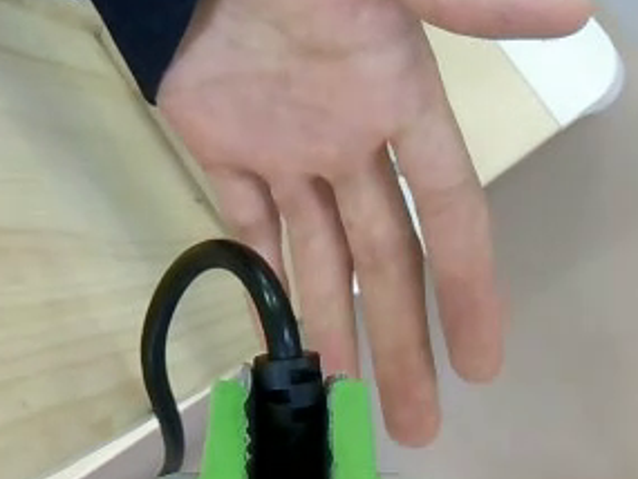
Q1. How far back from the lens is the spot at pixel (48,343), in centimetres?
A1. Around 20.0 cm.

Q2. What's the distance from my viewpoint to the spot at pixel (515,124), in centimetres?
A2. Roughly 34.6 cm.

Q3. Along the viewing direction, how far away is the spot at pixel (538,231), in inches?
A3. The camera is 15.5 in from the spot at pixel (538,231).

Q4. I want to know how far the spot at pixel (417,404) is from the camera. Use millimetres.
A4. 234 mm.

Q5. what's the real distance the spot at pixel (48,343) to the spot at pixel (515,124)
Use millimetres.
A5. My estimate is 228 mm.

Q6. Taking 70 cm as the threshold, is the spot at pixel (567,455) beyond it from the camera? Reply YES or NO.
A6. NO

